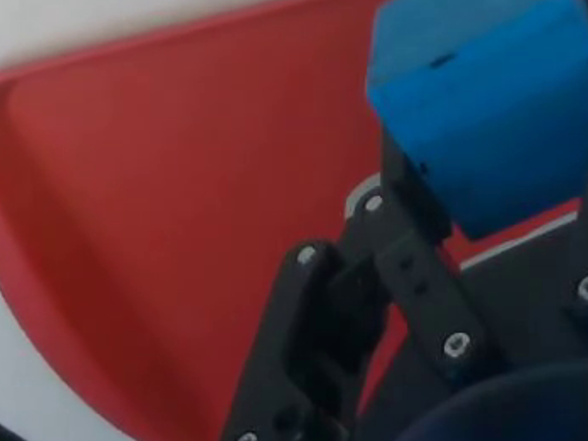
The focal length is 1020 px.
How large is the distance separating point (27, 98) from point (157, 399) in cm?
16.5

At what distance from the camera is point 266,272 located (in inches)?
17.91

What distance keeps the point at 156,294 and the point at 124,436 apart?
115 millimetres

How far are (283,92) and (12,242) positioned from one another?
129 mm

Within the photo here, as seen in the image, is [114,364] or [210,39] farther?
[114,364]

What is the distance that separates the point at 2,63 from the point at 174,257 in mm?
110

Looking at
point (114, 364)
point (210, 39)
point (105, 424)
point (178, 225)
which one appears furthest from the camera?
point (105, 424)

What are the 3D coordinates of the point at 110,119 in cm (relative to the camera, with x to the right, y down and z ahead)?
(-7.1, -4.0, 40.8)

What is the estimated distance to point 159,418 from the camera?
49.9 cm

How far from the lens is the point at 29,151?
42.2 cm

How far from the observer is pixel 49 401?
53.5cm

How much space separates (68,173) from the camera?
0.43 m

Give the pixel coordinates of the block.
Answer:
(497,93)

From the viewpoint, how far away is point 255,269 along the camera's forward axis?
454mm

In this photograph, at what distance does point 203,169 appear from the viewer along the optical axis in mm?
420

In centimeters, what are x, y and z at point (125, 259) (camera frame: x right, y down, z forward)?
(-7.4, 1.7, 45.9)

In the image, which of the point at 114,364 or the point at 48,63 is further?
the point at 114,364

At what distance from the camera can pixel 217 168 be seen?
0.42 m
